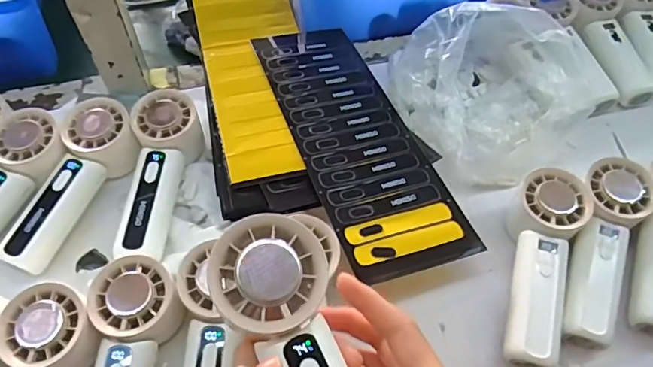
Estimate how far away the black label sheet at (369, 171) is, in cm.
46.3
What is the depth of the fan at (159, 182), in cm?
42.9
